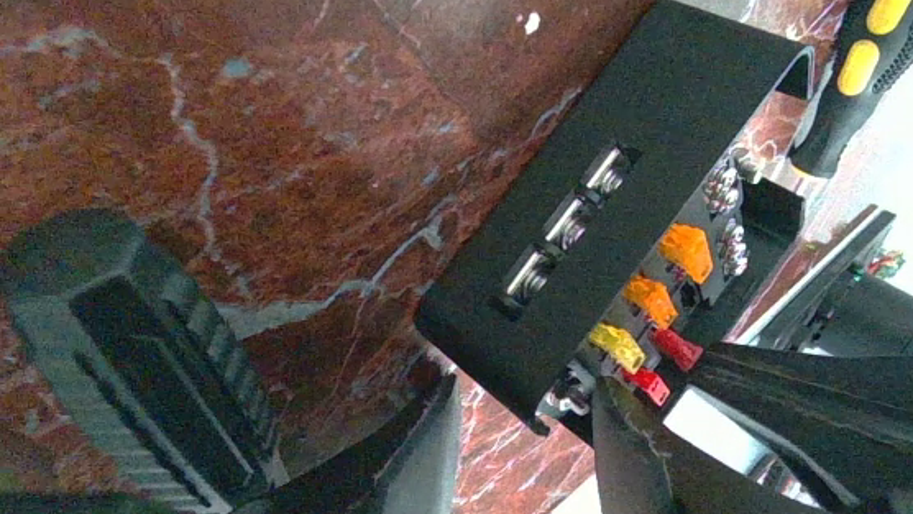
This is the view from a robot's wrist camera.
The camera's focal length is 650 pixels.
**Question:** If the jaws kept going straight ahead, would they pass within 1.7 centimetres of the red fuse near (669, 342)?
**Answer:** no

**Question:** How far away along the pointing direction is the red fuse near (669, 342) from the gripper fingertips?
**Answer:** That'd be 1.2 centimetres.

